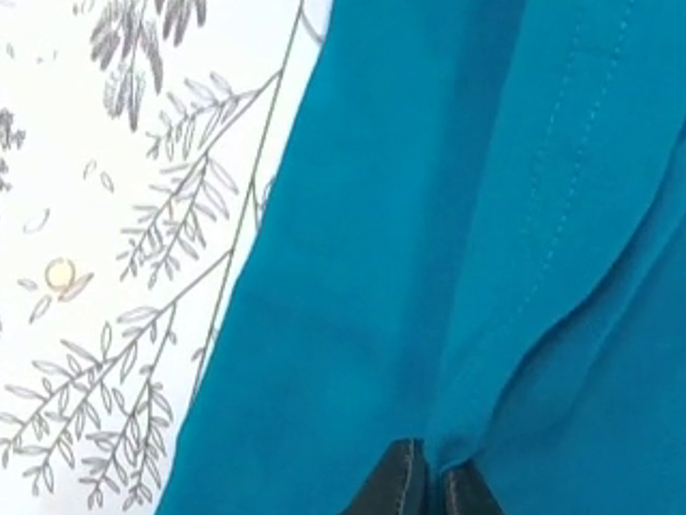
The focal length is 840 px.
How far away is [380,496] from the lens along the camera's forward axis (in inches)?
4.39

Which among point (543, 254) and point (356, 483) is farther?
point (356, 483)

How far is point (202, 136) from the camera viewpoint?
206 millimetres

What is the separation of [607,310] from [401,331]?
4.6 cm

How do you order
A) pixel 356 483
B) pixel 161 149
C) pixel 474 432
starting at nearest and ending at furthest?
pixel 474 432, pixel 356 483, pixel 161 149

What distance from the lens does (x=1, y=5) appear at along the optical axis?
0.22 m

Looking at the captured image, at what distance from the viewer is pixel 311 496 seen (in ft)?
0.60

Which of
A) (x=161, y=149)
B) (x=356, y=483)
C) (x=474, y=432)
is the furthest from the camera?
(x=161, y=149)

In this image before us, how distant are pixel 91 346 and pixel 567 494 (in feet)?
0.38

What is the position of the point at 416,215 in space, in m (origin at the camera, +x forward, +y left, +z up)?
(0.186, -0.016, 0.009)

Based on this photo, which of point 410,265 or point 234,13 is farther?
point 234,13

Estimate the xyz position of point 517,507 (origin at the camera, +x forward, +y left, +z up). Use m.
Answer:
(0.163, -0.035, -0.050)

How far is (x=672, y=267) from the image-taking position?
16.3 cm

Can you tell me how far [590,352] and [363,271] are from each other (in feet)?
0.17

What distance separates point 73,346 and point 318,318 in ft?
0.20

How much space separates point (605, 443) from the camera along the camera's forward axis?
6.39 inches

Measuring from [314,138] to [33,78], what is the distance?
73 millimetres

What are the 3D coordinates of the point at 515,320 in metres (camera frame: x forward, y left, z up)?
(0.151, -0.031, -0.011)

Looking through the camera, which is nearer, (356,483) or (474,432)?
(474,432)

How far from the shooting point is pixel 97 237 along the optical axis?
208 millimetres

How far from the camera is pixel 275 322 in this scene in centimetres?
18.9

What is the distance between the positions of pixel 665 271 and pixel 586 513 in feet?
0.17

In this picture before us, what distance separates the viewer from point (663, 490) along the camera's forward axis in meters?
0.16
